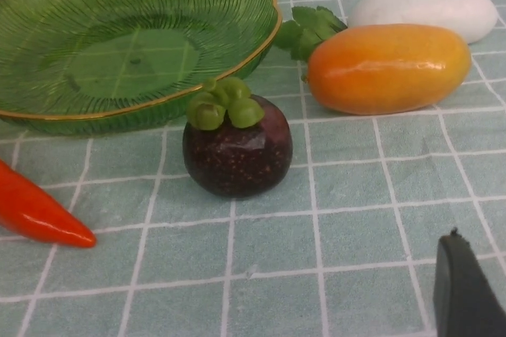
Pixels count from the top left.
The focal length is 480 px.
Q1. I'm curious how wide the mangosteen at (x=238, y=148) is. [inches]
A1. For the mangosteen at (x=238, y=148), the width is 2.6in.

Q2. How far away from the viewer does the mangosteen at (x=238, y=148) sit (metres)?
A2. From the viewpoint of this photo, the mangosteen at (x=238, y=148) is 0.261m away.

